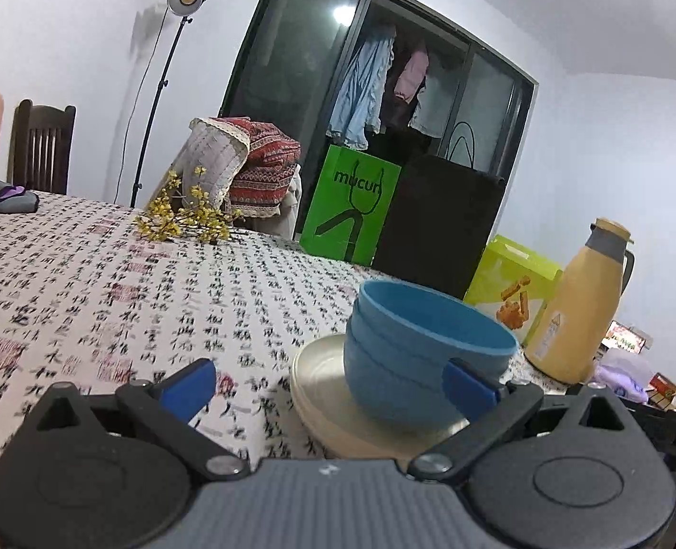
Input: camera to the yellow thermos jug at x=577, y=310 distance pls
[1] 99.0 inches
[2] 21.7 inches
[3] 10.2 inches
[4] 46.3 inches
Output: 2
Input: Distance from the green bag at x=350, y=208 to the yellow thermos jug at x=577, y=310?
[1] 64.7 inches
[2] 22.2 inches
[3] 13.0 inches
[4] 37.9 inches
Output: 2
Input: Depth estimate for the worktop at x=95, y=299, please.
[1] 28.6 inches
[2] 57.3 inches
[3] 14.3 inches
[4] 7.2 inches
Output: 3
